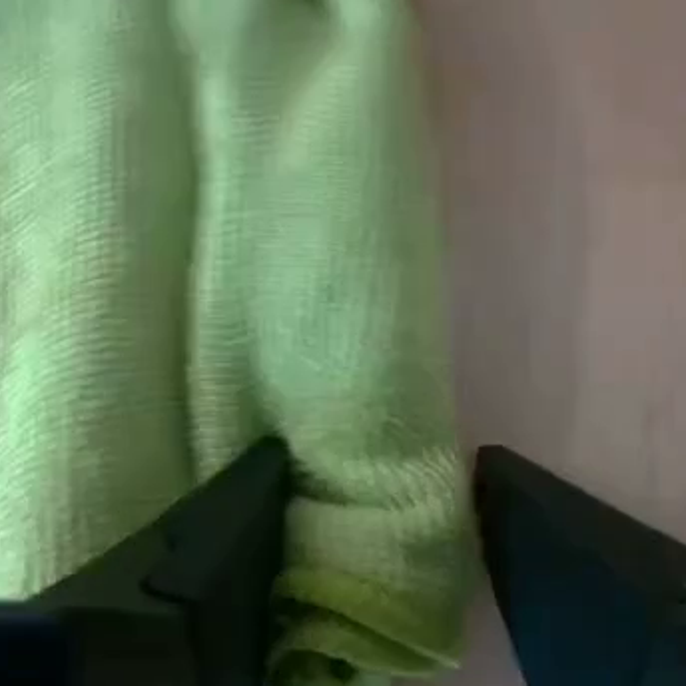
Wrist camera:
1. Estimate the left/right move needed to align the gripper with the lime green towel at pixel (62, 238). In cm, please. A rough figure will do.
left 6
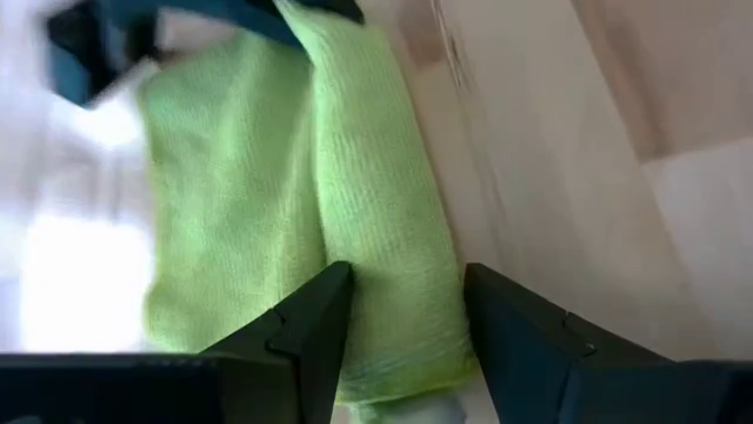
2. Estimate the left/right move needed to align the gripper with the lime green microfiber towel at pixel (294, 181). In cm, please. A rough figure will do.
left 4
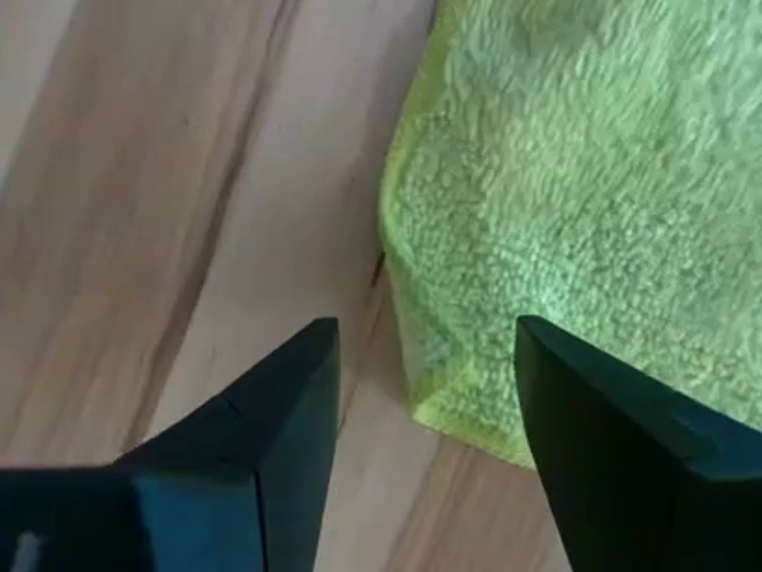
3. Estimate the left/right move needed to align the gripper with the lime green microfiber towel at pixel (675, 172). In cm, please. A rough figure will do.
right 5
